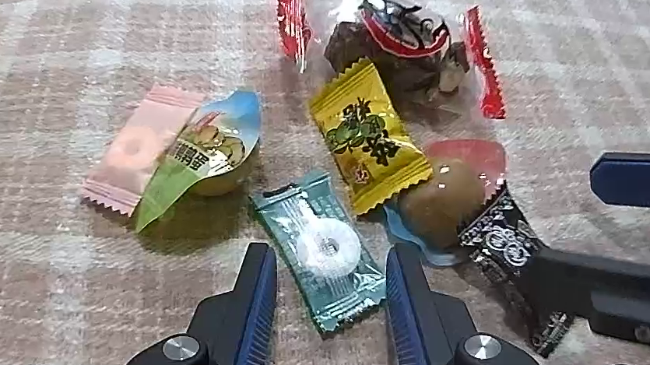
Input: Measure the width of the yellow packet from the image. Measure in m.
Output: 0.024
